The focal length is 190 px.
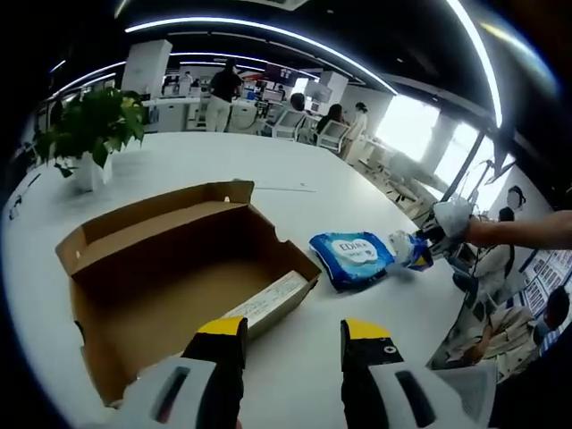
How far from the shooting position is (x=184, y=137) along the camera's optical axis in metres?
0.693

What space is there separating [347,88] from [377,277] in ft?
20.110

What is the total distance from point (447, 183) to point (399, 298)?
405.0cm

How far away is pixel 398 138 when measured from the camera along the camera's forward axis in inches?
141.76

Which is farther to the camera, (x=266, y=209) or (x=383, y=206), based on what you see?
(x=383, y=206)

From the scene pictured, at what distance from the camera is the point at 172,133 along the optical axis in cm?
70.9

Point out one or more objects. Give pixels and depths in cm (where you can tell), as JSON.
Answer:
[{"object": "white table", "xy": [223, 165], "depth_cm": 55.9}, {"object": "potted plant", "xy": [89, 134]}, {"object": "open brown shoe box", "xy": [170, 286], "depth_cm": 22.6}, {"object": "tissue pack", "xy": [411, 250], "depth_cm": 35.8}]

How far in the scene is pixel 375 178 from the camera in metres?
3.638

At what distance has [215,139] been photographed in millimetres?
743

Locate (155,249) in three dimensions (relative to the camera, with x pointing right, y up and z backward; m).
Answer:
(-0.176, -0.022, -0.193)

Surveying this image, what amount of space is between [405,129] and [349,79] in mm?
2345

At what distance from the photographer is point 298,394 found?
6.81 inches

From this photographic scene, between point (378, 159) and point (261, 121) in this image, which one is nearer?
point (261, 121)

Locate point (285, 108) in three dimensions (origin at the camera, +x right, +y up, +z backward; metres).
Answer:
(-0.111, 1.589, -2.042)

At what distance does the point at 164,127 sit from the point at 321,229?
307.0cm

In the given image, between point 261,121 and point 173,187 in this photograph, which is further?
point 261,121

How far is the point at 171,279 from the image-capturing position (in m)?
0.233

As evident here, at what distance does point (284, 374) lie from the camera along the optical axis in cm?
19.2
